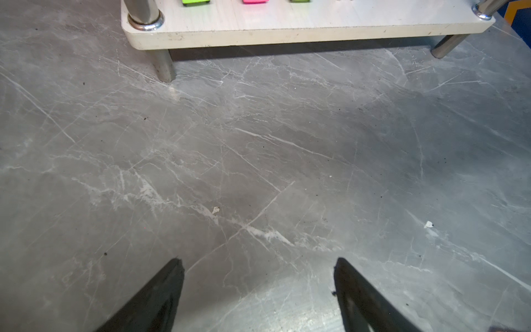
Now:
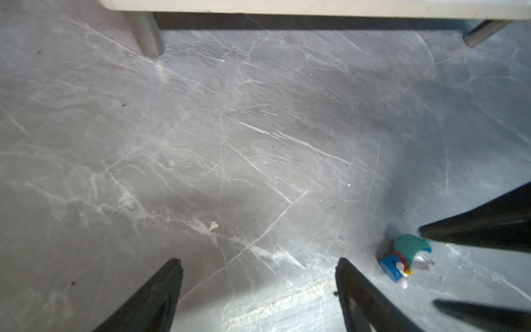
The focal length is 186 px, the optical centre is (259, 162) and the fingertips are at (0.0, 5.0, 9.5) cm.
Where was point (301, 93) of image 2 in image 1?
[287, 104]
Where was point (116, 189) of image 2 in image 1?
[138, 182]
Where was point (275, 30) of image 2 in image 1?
[264, 56]
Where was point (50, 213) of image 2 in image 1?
[89, 200]
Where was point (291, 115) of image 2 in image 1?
[279, 121]
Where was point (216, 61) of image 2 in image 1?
[217, 82]
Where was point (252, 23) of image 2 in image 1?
[245, 51]
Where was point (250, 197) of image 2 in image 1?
[245, 187]
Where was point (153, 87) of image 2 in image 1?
[168, 104]
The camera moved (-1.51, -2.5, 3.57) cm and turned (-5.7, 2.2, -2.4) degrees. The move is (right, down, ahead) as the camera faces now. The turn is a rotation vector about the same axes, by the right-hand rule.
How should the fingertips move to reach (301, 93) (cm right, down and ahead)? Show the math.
In image 1: (287, 104)
Lens distortion: small
Corrected for the turn = (287, 104) rotated by (5.7, -2.2, 2.4) degrees = (283, 84)
Parallax in x = 283 - 301 = -18 px
Pixels from centre = 283 - 259 = 24 px
Depth = (focal length × move right - pixels from centre × move ahead) / parallax = (186 × (-1.51) - 24 × 3.57) / (-18) = (-280.86 - 85.68) / (-18) = -366.54 / (-18) = 20.4 cm
Right of the camera ≈ 4.6 cm
Down from the camera ≈ -7.1 cm
Offset = (right, down, depth) - fingertips = (4.6, -7.1, 20.4) - (0.0, 5.0, 9.5) = (4.6, -12.1, 10.9) cm
If I closed now, would that point be between the fingertips? no
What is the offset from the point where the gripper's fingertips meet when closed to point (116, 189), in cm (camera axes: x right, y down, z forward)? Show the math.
In image 1: (138, 182)
Lens distortion: small
Corrected for the turn = (138, 182) rotated by (5.7, -2.2, 2.4) degrees = (128, 158)
Parallax in y = 158 - 189 = -31 px
Pixels from centre = 158 - 162 = -4 px
Depth = (focal length × move down - pixels from centre × move ahead) / parallax = (186 × (-2.5) - (-4) × 3.57) / (-31) = (-465 - (-14.28)) / (-31) = -450.72 / (-31) = 14.5 cm
Right of the camera = (x - centre x) × depth / focal length = (116 - 259) × 14.5 / 186 = -11.1 cm
Down from the camera = (y - centre y) × depth / focal length = (189 - 162) × 14.5 / 186 = 2.1 cm
Offset = (right, down, depth) - fingertips = (-11.1, 2.1, 14.5) - (0.0, 5.0, 9.5) = (-11.1, -2.9, 5.0) cm
If I closed now, would that point be between the fingertips? no
